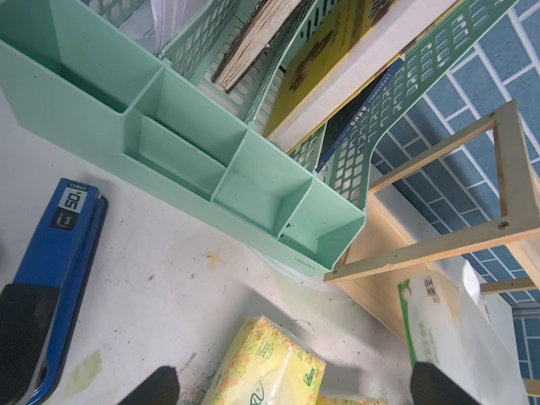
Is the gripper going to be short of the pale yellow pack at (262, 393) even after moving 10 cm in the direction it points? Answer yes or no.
No.
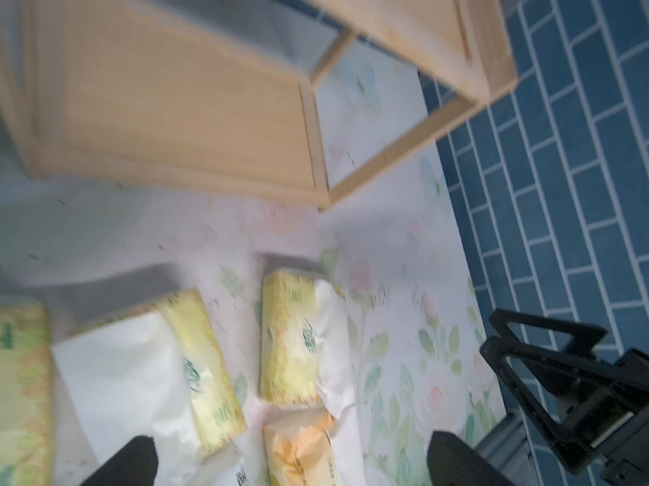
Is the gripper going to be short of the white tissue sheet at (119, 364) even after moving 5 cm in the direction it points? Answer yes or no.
Yes.
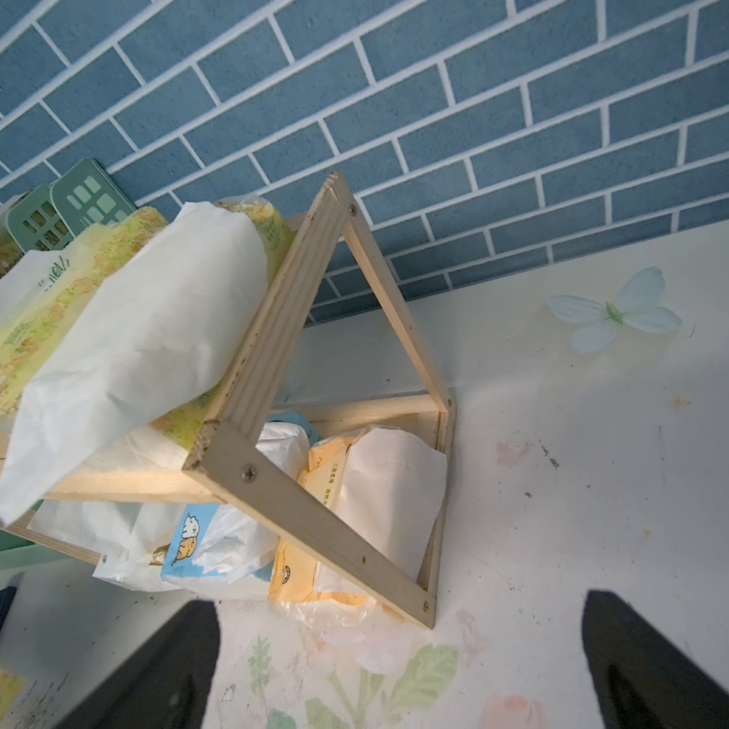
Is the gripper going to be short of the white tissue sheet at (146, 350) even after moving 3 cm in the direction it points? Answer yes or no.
Yes.
